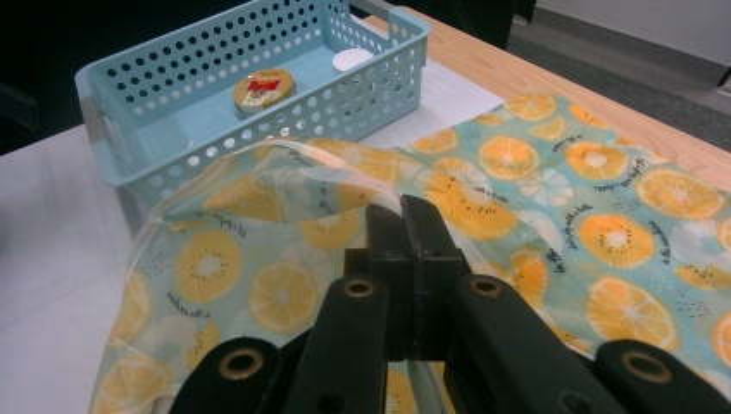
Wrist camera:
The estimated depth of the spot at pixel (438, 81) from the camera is 0.43m.
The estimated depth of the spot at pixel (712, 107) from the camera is 1.25m.
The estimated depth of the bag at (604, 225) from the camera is 0.27m.
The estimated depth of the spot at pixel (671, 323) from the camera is 0.23m.
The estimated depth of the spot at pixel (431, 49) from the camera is 0.50m.
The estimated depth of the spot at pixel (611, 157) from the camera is 0.31m.
